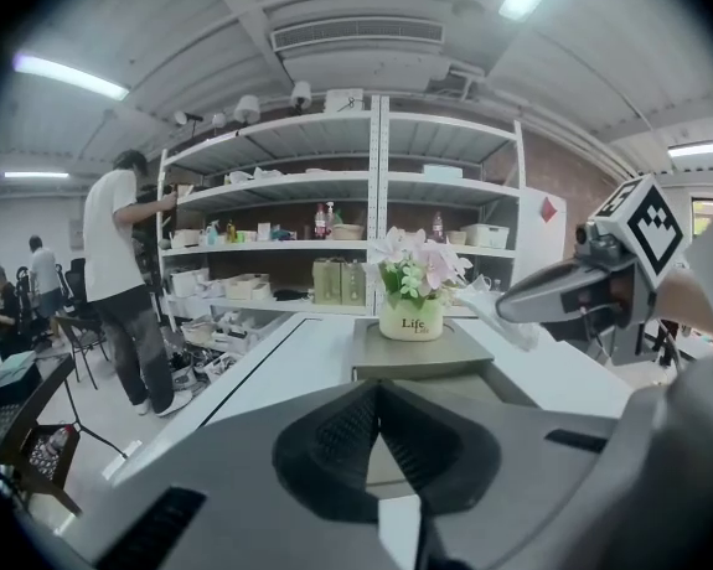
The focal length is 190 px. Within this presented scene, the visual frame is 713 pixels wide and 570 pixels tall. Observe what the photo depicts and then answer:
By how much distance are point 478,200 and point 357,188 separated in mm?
964

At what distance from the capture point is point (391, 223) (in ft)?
5.50

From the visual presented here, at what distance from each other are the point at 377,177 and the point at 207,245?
132.1 centimetres

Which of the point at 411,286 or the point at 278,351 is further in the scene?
the point at 278,351

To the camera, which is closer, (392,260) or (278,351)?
(392,260)

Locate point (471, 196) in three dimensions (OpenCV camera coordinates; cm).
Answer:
(84.7, -67.4, 117.8)

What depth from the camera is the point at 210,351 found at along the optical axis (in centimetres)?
136.3

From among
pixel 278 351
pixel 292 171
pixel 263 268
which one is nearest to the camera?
pixel 278 351

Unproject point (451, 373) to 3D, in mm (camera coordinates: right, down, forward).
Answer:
(156, 147, 267)

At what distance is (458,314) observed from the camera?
1149 mm

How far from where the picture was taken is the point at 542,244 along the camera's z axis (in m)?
1.02

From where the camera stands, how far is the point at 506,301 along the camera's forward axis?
0.481 ft

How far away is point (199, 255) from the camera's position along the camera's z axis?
1.80 meters

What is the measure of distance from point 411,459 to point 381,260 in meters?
0.23

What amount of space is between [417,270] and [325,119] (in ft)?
4.31

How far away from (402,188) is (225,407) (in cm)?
142.2

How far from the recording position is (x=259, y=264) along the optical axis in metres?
1.89

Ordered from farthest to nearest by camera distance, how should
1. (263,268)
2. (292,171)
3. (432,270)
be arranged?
(263,268), (292,171), (432,270)

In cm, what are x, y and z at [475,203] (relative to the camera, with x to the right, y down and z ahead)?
(103.8, -73.3, 139.9)

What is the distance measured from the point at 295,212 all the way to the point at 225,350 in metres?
1.39

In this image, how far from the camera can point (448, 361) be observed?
0.26m

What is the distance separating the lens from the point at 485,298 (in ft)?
0.55

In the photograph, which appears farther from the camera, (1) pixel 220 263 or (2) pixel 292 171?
(1) pixel 220 263
